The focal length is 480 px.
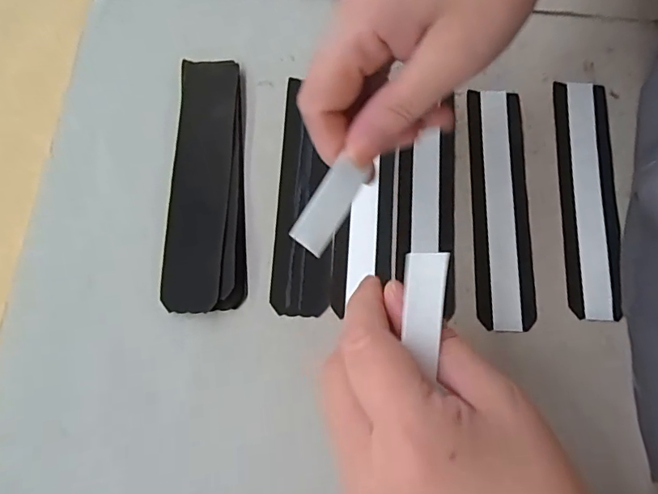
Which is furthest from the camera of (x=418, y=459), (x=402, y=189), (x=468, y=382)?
(x=402, y=189)

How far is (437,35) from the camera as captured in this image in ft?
0.587

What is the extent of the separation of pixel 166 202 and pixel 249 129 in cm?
6.4

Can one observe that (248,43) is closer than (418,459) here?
No

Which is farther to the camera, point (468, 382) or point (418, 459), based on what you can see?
point (468, 382)

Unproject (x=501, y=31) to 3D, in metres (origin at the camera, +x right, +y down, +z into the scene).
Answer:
(0.065, -0.081, 0.182)

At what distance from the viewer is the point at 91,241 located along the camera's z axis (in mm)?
262

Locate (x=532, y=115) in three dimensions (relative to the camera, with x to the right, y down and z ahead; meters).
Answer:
(0.121, -0.078, 0.287)

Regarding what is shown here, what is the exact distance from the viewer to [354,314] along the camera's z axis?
7.44 inches

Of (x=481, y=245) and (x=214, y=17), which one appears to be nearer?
(x=481, y=245)

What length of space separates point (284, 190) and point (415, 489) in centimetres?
17.1

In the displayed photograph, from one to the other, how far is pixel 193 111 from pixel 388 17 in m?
0.144

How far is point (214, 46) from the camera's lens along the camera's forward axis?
0.293 metres

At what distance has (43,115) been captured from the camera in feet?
0.930

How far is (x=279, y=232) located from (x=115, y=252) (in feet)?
0.293

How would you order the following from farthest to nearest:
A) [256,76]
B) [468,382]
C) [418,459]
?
[256,76], [468,382], [418,459]

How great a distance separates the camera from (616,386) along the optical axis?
0.263 metres

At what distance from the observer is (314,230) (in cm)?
19.2

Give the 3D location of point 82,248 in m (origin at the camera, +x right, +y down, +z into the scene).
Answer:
(-0.133, 0.001, 0.261)

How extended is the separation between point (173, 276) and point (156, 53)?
0.446 feet

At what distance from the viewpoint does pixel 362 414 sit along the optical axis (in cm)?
17.1

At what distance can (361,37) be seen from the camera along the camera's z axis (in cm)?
17.8

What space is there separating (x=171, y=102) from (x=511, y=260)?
0.213 m
